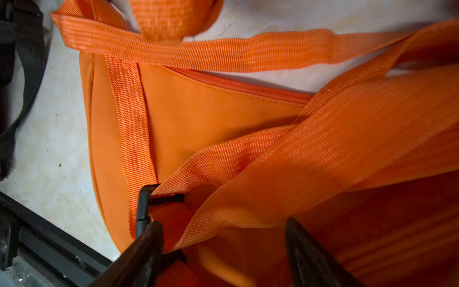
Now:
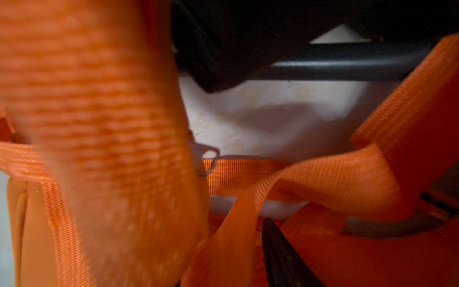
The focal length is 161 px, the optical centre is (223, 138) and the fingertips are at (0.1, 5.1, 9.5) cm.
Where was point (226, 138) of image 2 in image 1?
[259, 25]
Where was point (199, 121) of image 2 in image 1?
[233, 11]
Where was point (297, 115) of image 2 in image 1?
out of view
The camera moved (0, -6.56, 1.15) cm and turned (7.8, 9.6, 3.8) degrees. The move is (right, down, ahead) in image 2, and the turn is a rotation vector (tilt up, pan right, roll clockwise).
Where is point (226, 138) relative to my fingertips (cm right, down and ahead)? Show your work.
Same point in image 1: (259, 25)
Lens distortion: small, but non-square pixels can throw off triangulation
Depth ≈ 12.6 cm
Right of the camera = (x − centre x) × depth ÷ focal length = (226 − 223) × 12.6 ÷ 161 = 0.2 cm
Down from the camera = (y − centre y) × depth ÷ focal length = (138 − 138) × 12.6 ÷ 161 = 0.0 cm
Offset = (right, down, depth) − fingertips = (0.2, 0.0, 12.6) − (0.1, 5.1, 9.5) = (0.1, -5.1, 3.1) cm
If I closed now, would that point be between the fingertips? no
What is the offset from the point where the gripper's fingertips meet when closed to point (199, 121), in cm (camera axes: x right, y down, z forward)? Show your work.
Same point in image 1: (233, 11)
Lens distortion: small, but non-square pixels can throw off triangulation
Depth ≈ 13.2 cm
Right of the camera = (x − centre x) × depth ÷ focal length = (199 − 223) × 13.2 ÷ 161 = -2.0 cm
Down from the camera = (y − centre y) × depth ÷ focal length = (121 − 138) × 13.2 ÷ 161 = -1.4 cm
Offset = (right, down, depth) − fingertips = (-2.0, -1.4, 13.2) − (0.1, 5.1, 9.5) = (-2.1, -6.5, 3.7) cm
If I closed now, would that point be between the fingertips? no
